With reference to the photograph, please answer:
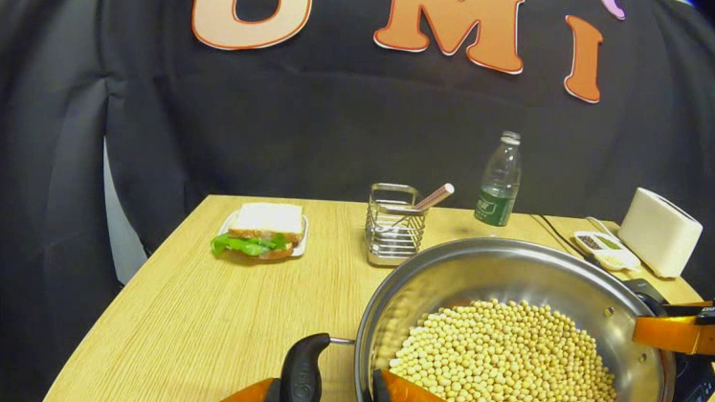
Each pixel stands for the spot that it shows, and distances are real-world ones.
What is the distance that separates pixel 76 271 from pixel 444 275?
79.4 centimetres

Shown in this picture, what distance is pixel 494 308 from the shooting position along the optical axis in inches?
10.15

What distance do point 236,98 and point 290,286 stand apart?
499 millimetres

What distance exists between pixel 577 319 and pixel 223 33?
81.8 centimetres

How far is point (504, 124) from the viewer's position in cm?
67.6

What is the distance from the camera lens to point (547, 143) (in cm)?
69.7

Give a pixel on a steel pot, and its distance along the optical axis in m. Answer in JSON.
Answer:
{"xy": [477, 269], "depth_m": 0.258}

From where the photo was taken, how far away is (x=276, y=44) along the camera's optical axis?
0.569 metres

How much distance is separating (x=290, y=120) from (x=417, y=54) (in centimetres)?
33.3

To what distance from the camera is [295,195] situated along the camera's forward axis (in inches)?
29.17

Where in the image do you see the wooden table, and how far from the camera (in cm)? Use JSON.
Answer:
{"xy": [190, 327], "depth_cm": 26.9}

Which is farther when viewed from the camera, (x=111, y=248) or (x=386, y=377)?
(x=111, y=248)

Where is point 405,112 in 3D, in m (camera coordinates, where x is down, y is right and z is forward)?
(-0.227, 0.111, 0.660)

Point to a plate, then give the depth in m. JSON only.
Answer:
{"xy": [301, 249], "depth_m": 0.451}

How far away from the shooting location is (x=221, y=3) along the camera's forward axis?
501 mm

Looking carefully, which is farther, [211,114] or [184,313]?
[211,114]

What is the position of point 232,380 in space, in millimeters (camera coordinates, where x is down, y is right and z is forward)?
(185, -111, 217)

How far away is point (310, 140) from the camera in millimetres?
680

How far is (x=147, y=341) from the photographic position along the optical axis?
232 millimetres

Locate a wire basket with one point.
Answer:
(393, 227)

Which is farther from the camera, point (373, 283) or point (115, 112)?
point (115, 112)
